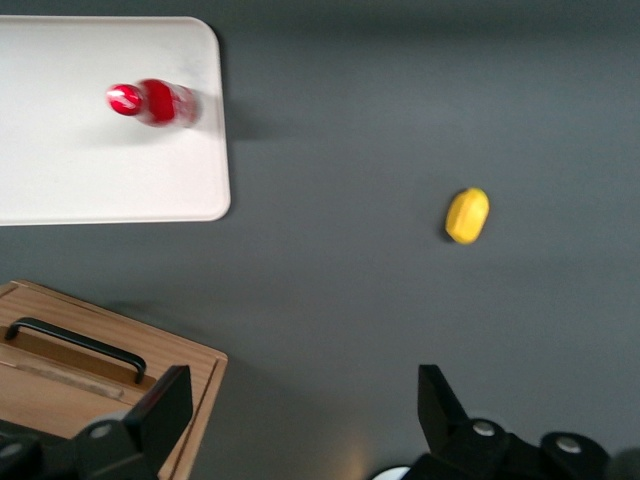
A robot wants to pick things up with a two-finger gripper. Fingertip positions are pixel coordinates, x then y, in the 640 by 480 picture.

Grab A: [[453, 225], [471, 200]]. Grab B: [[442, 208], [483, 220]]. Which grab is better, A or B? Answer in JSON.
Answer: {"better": "B", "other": "too_narrow"}

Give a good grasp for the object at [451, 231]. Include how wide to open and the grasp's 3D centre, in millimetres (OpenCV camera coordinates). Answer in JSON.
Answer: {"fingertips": [[435, 225], [490, 203]], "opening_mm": 89, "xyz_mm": [208, -39, 578]}

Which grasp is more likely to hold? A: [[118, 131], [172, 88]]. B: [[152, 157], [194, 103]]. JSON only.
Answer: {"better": "A", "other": "misses"}

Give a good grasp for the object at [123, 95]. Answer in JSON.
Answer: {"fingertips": [[119, 130], [161, 74]]}

